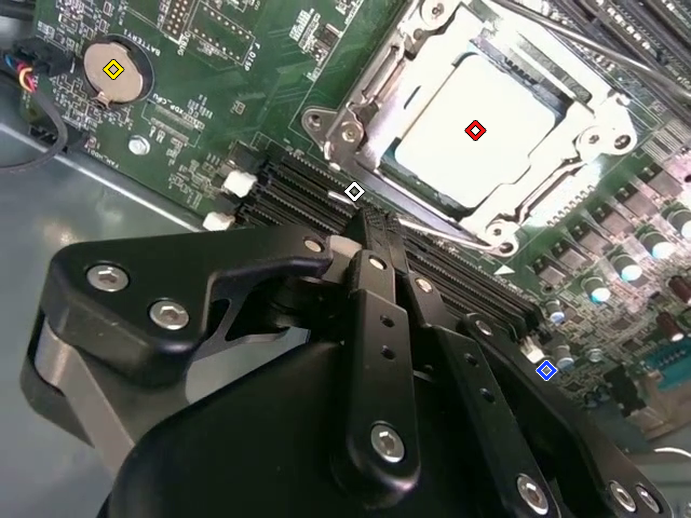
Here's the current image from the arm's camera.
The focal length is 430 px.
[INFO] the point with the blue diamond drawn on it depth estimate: 21 cm
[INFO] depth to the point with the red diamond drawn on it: 14 cm
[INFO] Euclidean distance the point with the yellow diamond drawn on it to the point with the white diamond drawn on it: 9 cm
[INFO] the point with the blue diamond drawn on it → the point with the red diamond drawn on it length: 13 cm
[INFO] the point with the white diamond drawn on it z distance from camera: 17 cm
